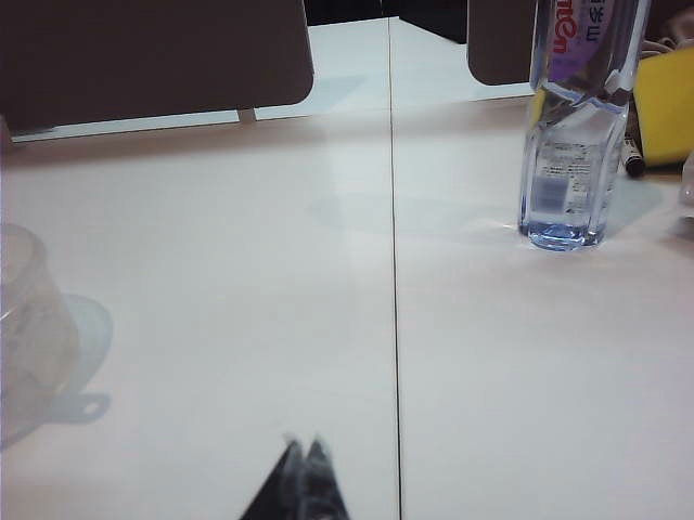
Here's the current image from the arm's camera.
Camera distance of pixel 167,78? Approximately 25.5 in
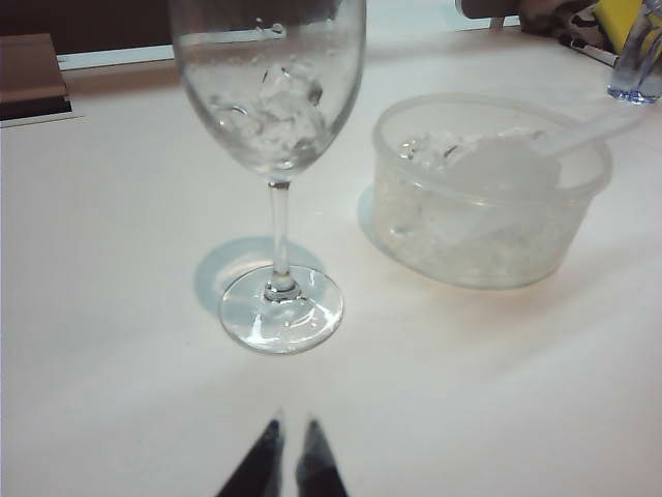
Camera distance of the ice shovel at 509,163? Approximately 13.3 in
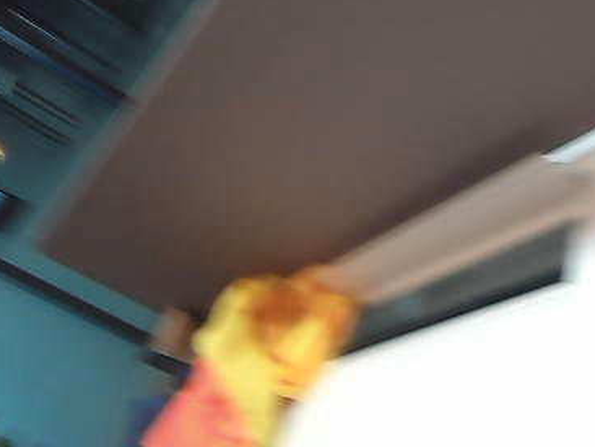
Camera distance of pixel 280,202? Approximately 32.4 in
